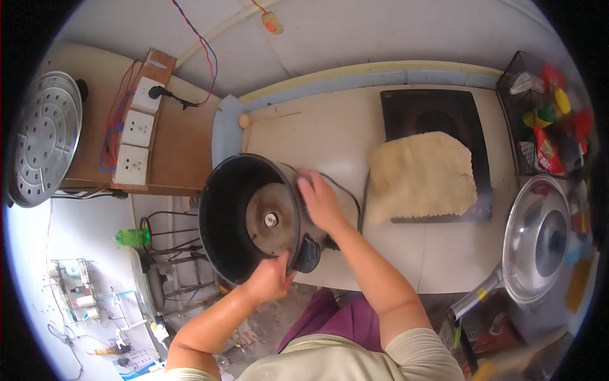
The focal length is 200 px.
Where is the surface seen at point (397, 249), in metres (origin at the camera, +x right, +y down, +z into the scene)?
(0.249, 0.134, 0.488)

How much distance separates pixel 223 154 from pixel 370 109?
0.49 m

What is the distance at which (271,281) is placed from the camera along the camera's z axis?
0.31 m

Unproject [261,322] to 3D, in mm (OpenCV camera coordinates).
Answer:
(-414, 1080, 1474)

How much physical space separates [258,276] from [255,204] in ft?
0.80

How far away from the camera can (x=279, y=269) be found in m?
0.32

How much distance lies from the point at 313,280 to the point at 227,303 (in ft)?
1.03

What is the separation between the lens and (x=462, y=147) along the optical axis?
0.32 m

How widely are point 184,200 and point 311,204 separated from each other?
1.31 meters

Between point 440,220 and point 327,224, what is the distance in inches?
11.11

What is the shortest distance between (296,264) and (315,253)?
0.132 feet

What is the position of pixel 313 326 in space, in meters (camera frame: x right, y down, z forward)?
(0.017, 0.372, 0.498)

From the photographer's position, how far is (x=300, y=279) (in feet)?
1.84

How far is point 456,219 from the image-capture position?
372 mm

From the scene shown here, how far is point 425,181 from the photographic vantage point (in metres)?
0.36

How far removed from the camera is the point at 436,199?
361mm

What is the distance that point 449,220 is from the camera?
1.244 ft

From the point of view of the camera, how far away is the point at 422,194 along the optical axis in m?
0.37
